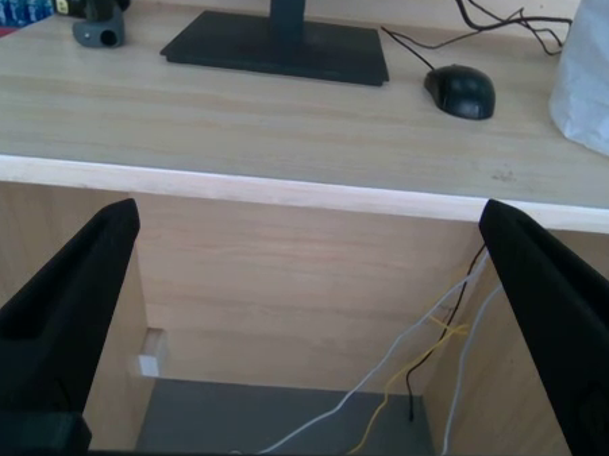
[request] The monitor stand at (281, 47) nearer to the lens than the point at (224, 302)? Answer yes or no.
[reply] yes
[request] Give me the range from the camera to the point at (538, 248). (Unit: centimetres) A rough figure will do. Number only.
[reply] 11
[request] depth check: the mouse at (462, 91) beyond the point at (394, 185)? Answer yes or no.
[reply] yes
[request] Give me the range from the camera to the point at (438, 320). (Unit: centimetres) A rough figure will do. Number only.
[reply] 97
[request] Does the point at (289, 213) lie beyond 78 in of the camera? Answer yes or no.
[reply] no
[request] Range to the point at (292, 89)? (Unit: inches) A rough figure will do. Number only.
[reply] 15
